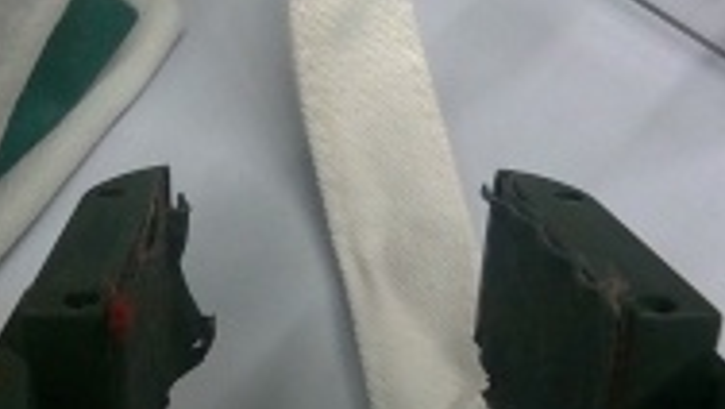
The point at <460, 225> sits 14 cm from the camera.
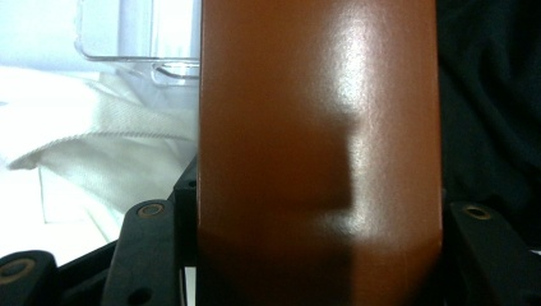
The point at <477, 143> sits 28 cm from the camera.
